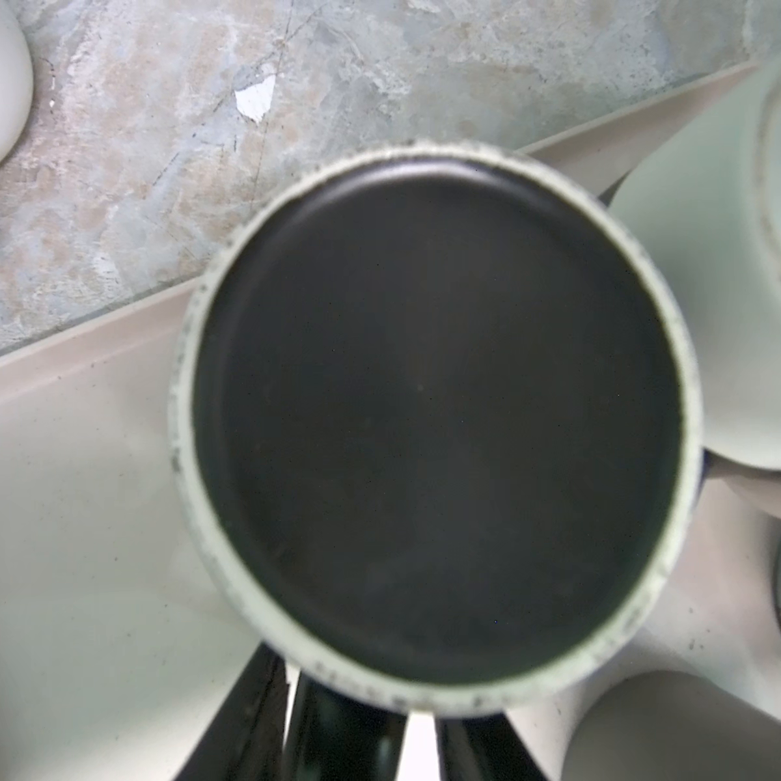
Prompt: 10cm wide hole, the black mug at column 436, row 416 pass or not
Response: Yes

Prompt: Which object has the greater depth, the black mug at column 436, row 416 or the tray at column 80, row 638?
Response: The tray

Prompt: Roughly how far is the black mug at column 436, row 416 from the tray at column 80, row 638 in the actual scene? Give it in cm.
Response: 14.5cm

